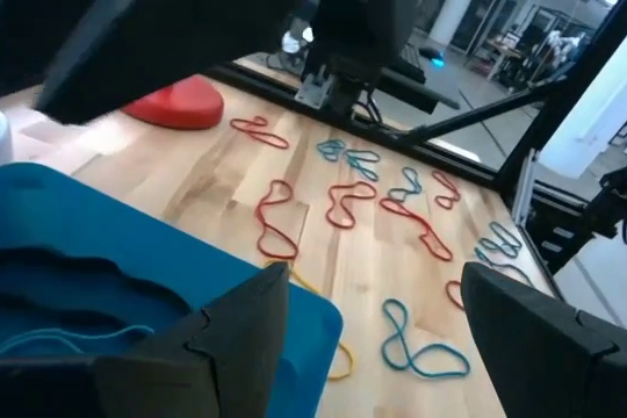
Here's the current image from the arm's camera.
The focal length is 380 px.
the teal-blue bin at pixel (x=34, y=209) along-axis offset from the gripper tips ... 16.0 cm
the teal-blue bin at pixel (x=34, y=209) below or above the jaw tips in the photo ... above
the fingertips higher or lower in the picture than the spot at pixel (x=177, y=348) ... higher
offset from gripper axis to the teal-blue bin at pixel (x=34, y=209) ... 23.7 cm left and 3.5 cm down
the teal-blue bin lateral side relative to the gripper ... left
